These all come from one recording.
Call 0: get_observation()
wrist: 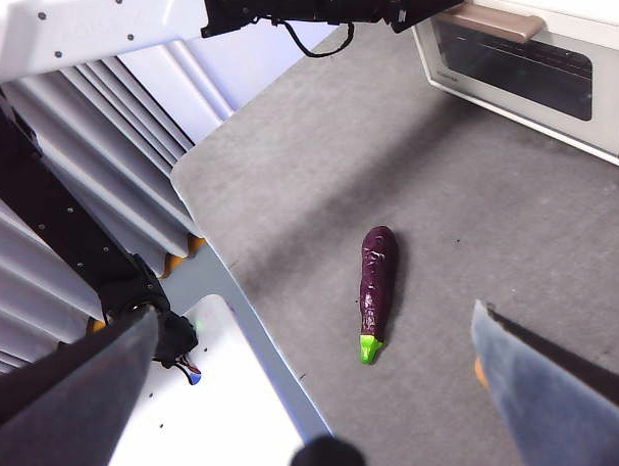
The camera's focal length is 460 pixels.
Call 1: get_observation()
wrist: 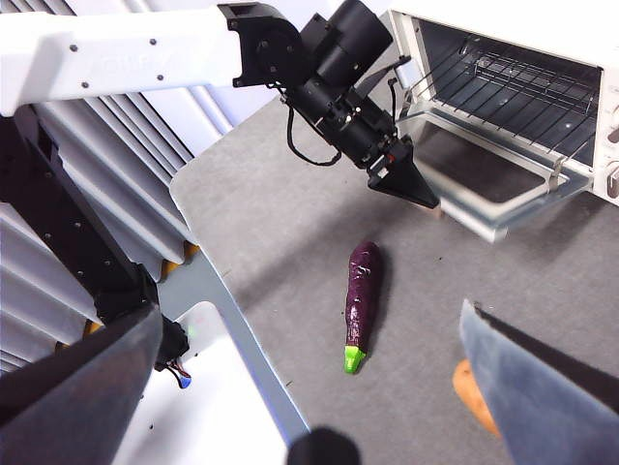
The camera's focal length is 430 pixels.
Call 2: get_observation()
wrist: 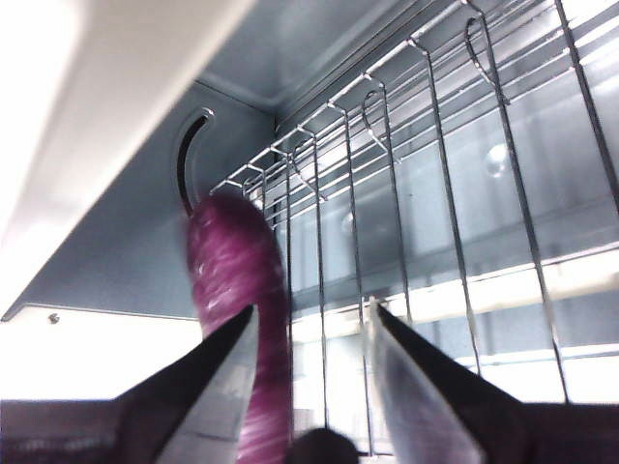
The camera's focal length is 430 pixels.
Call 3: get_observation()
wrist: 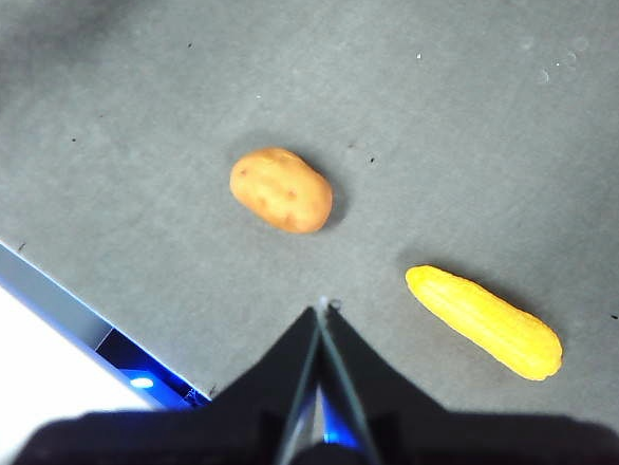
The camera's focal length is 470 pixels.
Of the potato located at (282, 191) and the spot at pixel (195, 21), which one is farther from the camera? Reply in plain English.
I'd go with the spot at pixel (195, 21).
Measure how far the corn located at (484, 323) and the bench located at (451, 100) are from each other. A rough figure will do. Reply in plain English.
Just about 212 millimeters.
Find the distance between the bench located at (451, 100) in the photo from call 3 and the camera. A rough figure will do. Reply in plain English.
Roughly 448 millimeters from the viewpoint.
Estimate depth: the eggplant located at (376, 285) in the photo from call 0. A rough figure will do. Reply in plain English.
I'd estimate 529 millimeters.
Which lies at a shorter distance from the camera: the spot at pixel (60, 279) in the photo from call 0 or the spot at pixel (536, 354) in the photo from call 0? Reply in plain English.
The closer one is the spot at pixel (536, 354) in the photo from call 0.
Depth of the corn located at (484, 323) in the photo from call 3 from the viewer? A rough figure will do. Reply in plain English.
Depth: 369 millimeters.
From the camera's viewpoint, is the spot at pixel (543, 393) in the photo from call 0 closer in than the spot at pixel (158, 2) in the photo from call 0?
Yes
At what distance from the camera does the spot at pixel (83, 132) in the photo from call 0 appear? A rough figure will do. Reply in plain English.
Depth: 1438 millimeters.
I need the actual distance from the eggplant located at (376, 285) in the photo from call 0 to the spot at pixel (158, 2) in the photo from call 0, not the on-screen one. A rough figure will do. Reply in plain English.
They're about 352 millimeters apart.
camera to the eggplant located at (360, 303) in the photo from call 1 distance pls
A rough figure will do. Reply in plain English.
Approximately 527 millimeters.
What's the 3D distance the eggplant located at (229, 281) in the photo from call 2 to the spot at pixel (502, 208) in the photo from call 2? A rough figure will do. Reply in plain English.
About 125 millimeters, straight-line.
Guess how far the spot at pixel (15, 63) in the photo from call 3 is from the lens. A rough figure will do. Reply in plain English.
Approximately 478 millimeters.
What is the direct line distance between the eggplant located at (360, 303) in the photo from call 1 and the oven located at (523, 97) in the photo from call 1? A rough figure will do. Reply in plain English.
376 millimeters
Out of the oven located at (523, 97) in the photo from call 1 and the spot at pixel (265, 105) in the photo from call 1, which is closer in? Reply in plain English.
The nearer one is the oven located at (523, 97) in the photo from call 1.
